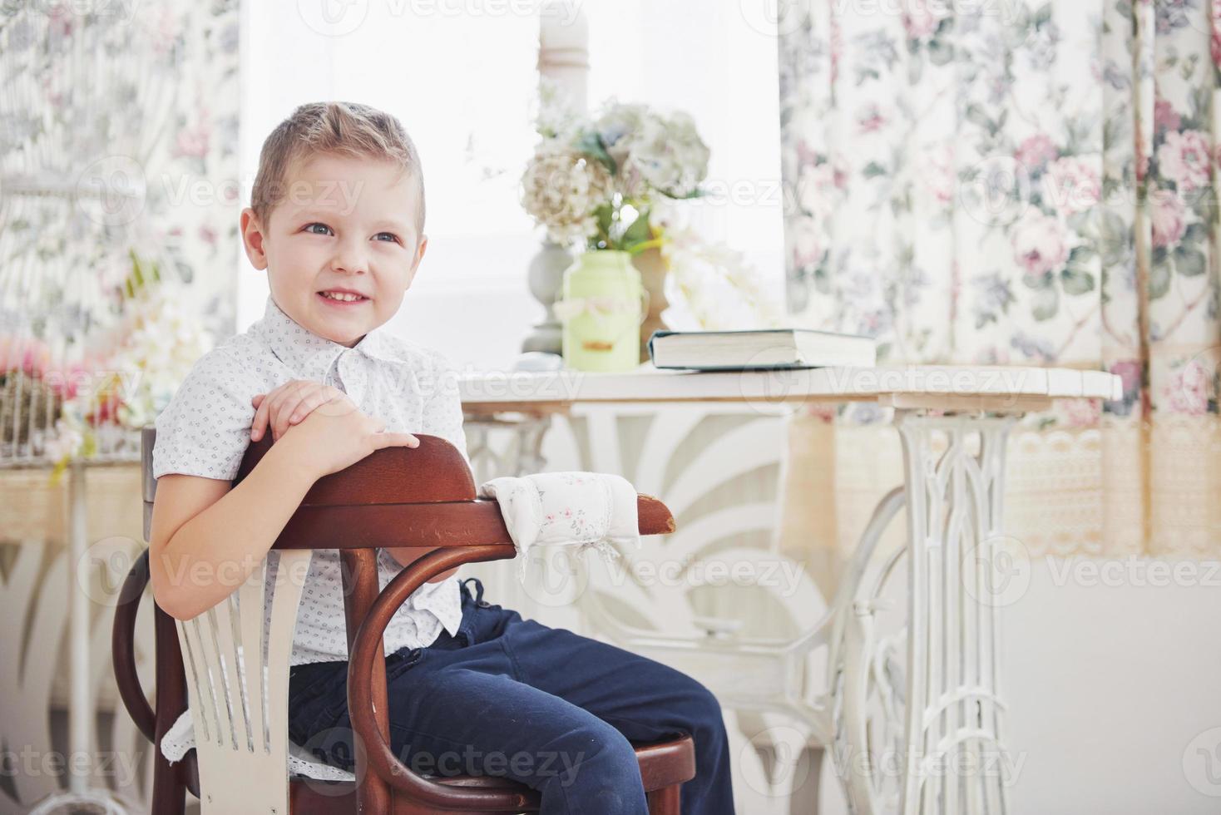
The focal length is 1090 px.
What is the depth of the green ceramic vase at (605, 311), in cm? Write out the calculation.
Edge pixels: (599, 250), (599, 373)
Physical size ≈ 17.3 cm
Size in pixels = 373 - 250 = 123 px
Distance = focal length · physical size / size in pixels = 1090 · 17.3 / 123 = 153.3 cm
